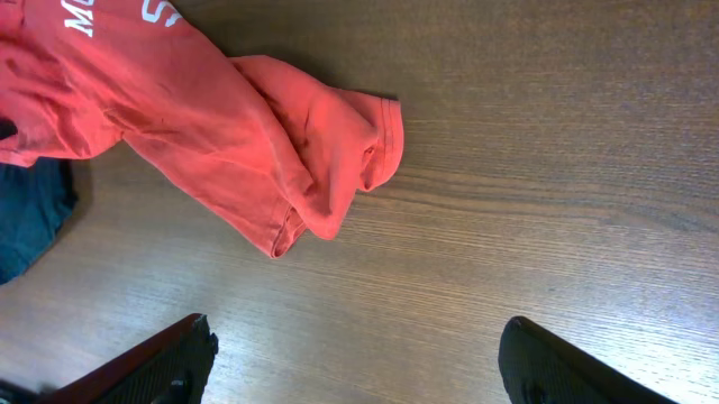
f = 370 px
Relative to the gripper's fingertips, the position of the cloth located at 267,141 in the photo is higher.
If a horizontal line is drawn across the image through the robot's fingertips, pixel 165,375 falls below it.
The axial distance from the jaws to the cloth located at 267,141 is 23.5 cm.
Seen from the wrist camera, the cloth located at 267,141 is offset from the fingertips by 7.8 cm to the left.
